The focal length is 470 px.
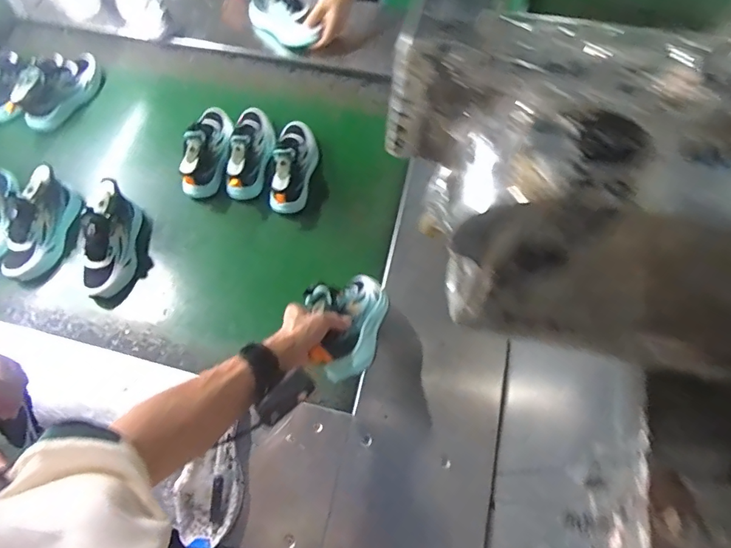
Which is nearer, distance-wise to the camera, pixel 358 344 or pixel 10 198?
pixel 358 344

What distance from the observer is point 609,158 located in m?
0.233

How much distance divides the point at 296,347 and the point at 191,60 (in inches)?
36.70

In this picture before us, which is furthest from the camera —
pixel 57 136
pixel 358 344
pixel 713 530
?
pixel 57 136

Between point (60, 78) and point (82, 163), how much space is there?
19.3 centimetres

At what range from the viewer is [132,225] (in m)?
0.906

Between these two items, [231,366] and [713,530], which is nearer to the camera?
[713,530]

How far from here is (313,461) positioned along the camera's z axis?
763 millimetres

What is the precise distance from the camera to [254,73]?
1.152 metres

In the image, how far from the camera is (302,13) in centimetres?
108.1

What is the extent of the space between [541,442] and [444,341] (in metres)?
0.225

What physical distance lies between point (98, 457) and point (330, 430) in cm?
47.7

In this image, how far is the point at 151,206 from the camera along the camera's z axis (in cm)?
97.3

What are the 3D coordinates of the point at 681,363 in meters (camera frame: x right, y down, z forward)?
(0.234, 0.067, 0.365)

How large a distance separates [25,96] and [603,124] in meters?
1.200

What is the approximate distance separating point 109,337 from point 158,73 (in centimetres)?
68.9

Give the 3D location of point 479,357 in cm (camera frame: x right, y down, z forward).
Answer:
(20.0, 14.8, 84.3)

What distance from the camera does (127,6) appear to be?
3.696 ft

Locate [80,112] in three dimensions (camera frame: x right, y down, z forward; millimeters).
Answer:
(-679, -385, 1060)

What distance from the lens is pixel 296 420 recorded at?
2.553 ft

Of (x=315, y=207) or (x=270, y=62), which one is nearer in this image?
(x=315, y=207)

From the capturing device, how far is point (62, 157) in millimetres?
1068

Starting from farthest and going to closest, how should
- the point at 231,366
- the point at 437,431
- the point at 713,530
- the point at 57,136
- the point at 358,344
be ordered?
the point at 57,136
the point at 437,431
the point at 358,344
the point at 231,366
the point at 713,530
